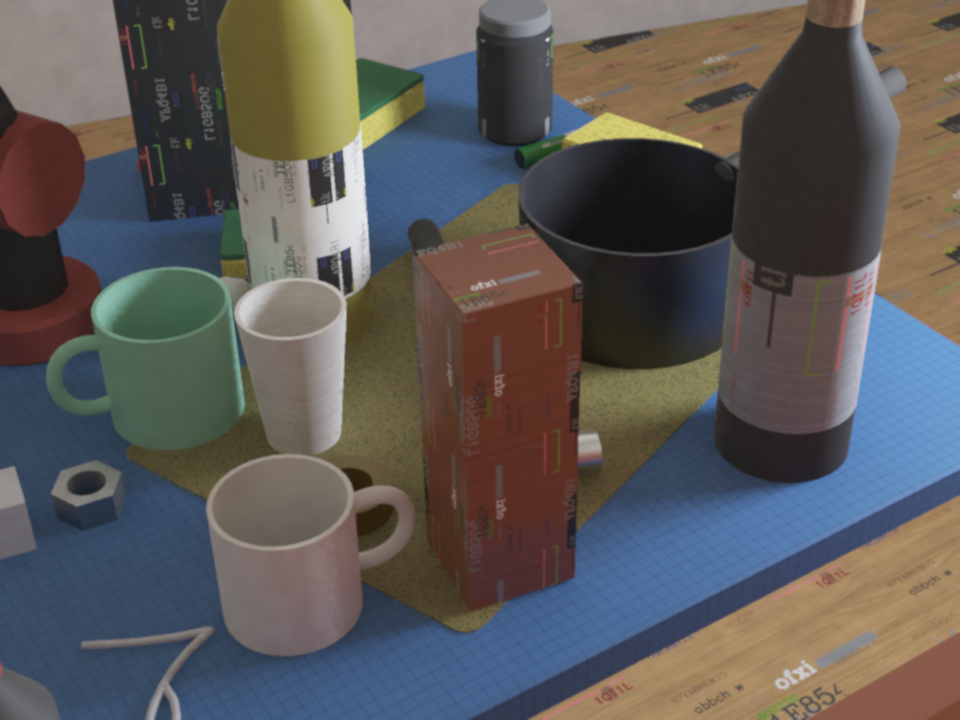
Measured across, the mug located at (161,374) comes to 12.1 centimeters.
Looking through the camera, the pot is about 117.6 centimeters away.
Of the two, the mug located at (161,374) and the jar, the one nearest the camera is the mug.
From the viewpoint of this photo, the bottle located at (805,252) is 86.4 centimeters away.
